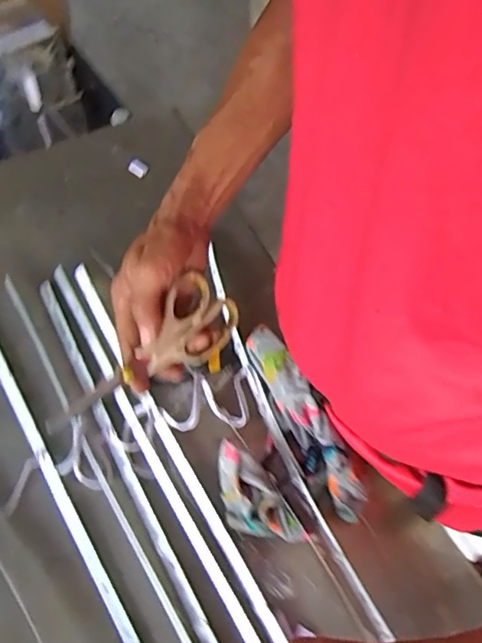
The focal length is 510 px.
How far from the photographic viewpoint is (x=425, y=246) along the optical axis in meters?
0.239

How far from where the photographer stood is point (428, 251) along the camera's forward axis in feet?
0.787

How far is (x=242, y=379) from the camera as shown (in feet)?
1.846

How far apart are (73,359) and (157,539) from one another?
218 mm

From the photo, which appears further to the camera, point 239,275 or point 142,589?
point 239,275

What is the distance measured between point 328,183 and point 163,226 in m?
0.183

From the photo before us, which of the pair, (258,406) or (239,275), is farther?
(239,275)

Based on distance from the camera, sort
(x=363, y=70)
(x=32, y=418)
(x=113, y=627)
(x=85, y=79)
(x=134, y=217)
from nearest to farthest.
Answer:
1. (x=363, y=70)
2. (x=113, y=627)
3. (x=32, y=418)
4. (x=134, y=217)
5. (x=85, y=79)

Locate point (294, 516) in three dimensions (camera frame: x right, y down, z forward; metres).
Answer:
(0.050, 0.184, 0.483)

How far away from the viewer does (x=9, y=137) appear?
91.7cm

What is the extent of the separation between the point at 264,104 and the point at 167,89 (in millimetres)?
1744

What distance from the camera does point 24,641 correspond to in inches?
17.95

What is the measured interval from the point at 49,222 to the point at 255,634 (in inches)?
21.50

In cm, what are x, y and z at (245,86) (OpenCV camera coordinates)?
(0.4, -20.0, 43.5)

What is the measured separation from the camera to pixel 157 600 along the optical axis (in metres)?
0.489

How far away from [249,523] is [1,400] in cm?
31.0

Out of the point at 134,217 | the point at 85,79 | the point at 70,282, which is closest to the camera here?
the point at 70,282

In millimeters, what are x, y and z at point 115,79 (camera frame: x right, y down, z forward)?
(-456, -883, 1864)

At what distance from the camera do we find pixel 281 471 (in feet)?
1.689

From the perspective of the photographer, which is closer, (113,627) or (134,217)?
(113,627)

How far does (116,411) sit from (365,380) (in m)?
0.295

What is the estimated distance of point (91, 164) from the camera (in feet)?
2.432

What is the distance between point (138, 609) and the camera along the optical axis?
482 mm
